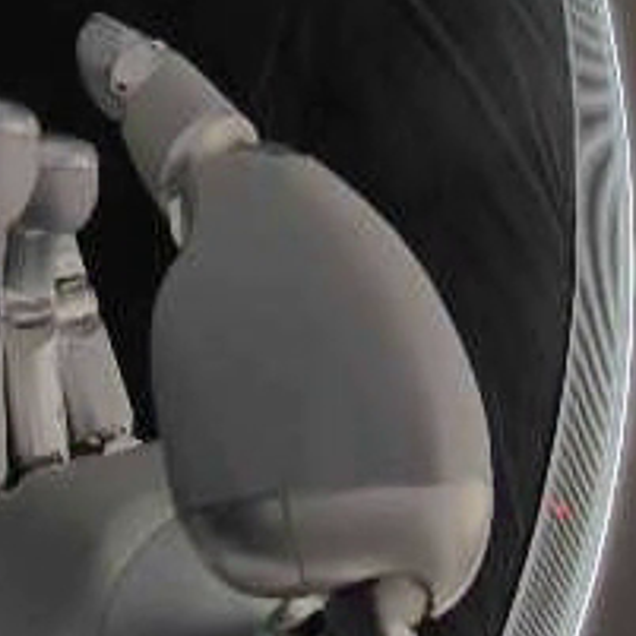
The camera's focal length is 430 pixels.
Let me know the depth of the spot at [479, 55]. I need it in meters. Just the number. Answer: 1.284
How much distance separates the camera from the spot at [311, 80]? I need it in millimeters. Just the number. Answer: 809
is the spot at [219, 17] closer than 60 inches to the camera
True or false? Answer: True.
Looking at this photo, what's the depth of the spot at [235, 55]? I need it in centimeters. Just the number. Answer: 67.9
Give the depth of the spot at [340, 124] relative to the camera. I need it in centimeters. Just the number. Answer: 87.2
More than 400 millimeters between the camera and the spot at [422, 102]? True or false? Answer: True.
